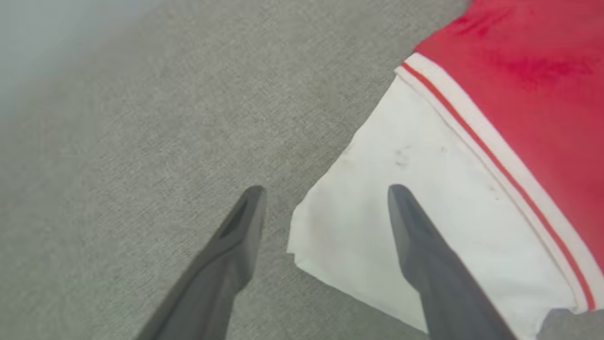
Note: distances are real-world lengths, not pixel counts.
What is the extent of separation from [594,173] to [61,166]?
31.9 cm

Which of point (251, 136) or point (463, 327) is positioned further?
point (251, 136)

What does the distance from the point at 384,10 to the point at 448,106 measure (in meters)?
0.085

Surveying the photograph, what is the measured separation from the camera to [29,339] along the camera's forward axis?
18.3 cm

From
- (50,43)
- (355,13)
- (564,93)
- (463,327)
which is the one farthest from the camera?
(50,43)

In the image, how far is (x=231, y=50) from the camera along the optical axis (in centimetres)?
21.6

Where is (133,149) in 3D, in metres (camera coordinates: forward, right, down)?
(0.207, -0.107, -0.013)

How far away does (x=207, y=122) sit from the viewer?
0.201m

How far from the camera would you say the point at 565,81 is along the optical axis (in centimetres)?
15.3

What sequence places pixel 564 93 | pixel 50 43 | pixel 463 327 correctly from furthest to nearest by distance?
pixel 50 43 > pixel 564 93 > pixel 463 327

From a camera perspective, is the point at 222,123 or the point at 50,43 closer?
the point at 222,123

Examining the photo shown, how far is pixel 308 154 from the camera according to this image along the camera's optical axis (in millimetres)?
179

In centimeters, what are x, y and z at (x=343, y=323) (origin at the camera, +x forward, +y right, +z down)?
(15.0, 2.1, 7.6)

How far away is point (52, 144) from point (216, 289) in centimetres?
22.3

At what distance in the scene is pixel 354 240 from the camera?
0.160 meters

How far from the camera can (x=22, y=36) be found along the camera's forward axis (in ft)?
1.099

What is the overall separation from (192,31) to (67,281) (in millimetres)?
180

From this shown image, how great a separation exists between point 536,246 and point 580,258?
0.068ft

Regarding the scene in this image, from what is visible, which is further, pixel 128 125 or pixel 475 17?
pixel 128 125

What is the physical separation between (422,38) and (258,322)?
19.1cm

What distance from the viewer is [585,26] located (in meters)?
0.160

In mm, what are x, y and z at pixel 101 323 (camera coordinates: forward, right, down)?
(176, -109, 84)

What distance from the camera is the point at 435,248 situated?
0.240 ft
